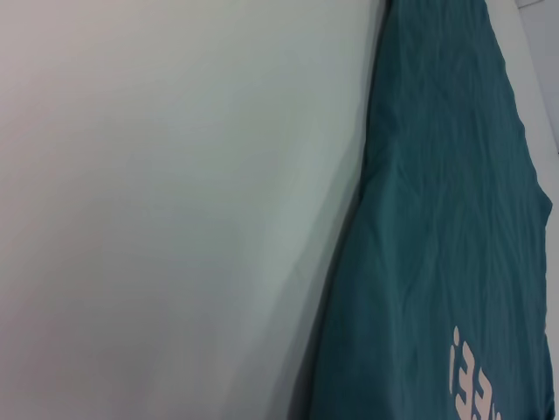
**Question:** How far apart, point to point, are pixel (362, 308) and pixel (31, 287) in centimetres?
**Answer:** 13.5 centimeters.

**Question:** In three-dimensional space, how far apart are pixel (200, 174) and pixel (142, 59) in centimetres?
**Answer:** 3.9 centimeters.

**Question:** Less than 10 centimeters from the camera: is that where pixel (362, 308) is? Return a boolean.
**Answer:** False

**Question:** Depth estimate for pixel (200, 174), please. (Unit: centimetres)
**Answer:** 17.3 centimeters.

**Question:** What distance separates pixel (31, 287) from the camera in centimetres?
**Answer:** 12.0 centimeters.

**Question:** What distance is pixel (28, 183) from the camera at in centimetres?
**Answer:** 12.3 centimeters.

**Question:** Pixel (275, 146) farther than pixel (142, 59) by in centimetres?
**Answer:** 5.6 centimeters.

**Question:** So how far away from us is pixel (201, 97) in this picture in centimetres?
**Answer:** 18.0 centimeters.

